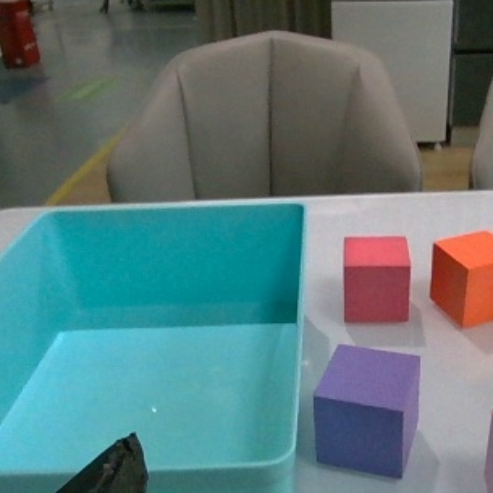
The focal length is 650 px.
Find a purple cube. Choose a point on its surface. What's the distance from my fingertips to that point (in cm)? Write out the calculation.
Where the fingertips would meet: pixel (387, 428), depth ≈ 10.2 cm
Purple cube: pixel (366, 396), depth ≈ 40.1 cm
Ahead = object depth − fingertip depth = 40.1 − 10.2 = 29.9 cm
Right of the fingertips ≈ 1.3 cm
Down from the fingertips ≈ 4.4 cm
Total distance = √(ahead² + right² + down²) = √(29.9² + 1.3² + 4.4²) = 30.2 cm
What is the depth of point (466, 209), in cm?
81.3
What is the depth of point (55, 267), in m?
0.578
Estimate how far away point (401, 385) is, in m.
0.411
